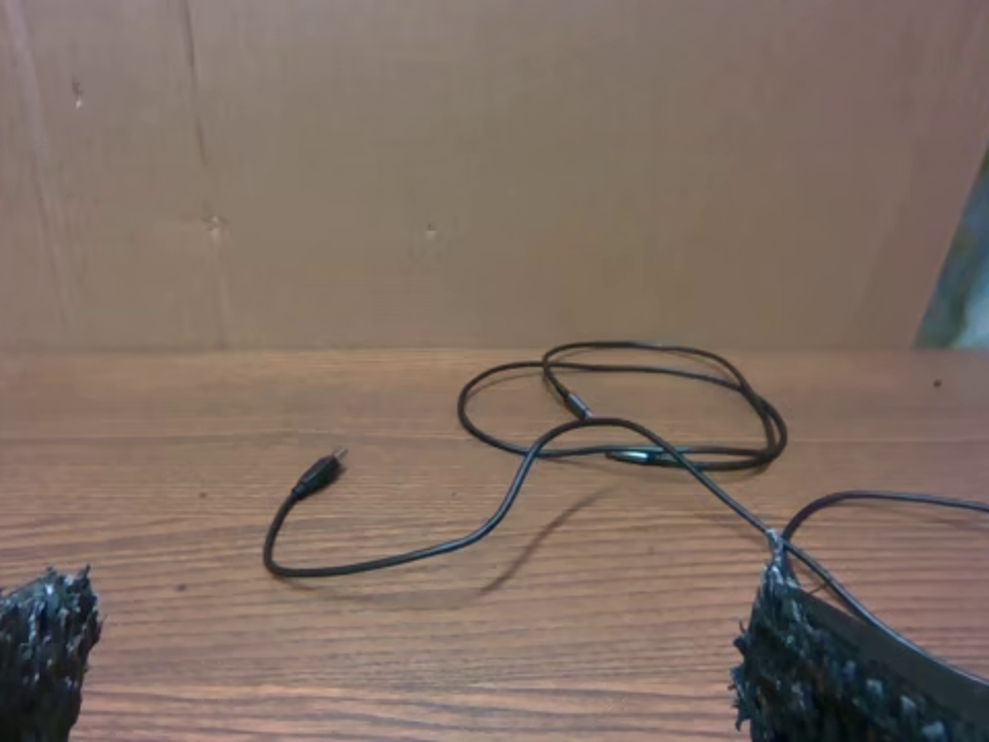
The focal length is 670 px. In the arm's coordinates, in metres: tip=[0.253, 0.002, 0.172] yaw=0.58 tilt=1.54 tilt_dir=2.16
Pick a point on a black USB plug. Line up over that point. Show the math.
Black USB plug: at (318, 477)
Spot straight below the gripper: below the picture
Offset right in the picture ~ -0.073 m
Offset up in the picture ~ 0.287 m
Picture right, in the arm's axes = (cos(yaw), sin(yaw)) = (cos(0.58), sin(0.58)) = (0.836, 0.548)
Picture up, in the arm's axes = (-sin(yaw), cos(yaw)) = (-0.548, 0.836)
Move = offset right * picture right + offset up * picture up = -0.073 * (0.836, 0.548) + 0.287 * (-0.548, 0.836) = (-0.218, 0.200) m
New position = tip + move = (0.253, 0.002) + (-0.218, 0.200) = (0.035, 0.202) m
Distance to move = sqrt((-0.218)**2 + 0.200**2) = 0.296 m
Already lined up (within 0.02 m)? 0.296 >= 0.02, so no
